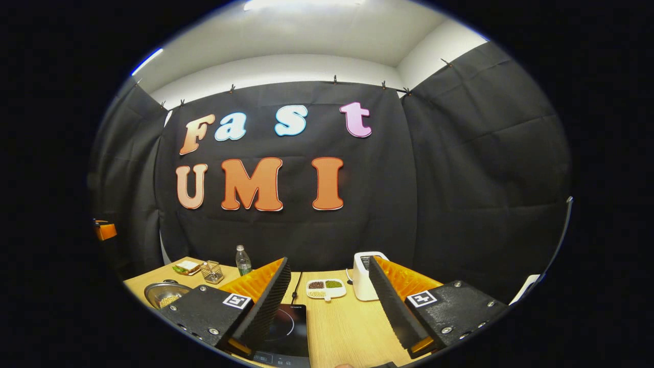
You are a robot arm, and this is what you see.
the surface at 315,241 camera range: 0.889 meters.
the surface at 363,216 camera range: 0.937 meters.
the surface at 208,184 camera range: 0.822 meters.
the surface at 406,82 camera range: 1.041 meters.
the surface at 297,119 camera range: 0.929 meters.
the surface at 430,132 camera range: 0.830 meters.
